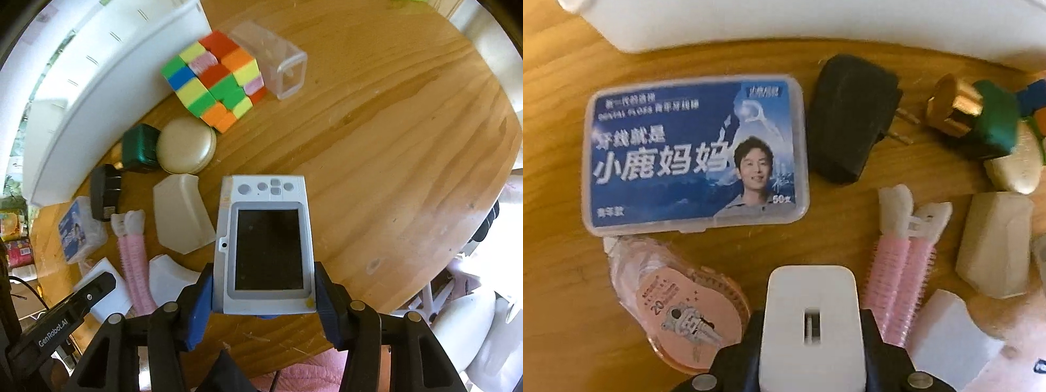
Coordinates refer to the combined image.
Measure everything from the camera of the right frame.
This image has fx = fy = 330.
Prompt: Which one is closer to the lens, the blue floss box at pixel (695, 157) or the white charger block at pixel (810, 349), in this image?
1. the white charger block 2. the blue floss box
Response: 1

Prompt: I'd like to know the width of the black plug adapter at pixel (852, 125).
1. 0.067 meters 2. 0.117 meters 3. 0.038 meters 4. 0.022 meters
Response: 3

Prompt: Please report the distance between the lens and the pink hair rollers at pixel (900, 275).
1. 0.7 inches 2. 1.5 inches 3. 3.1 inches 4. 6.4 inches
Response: 4

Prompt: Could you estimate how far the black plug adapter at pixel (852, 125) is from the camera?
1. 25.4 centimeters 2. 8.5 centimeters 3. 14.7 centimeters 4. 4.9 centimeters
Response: 3

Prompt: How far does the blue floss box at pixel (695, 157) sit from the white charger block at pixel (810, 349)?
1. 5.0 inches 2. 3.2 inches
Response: 2

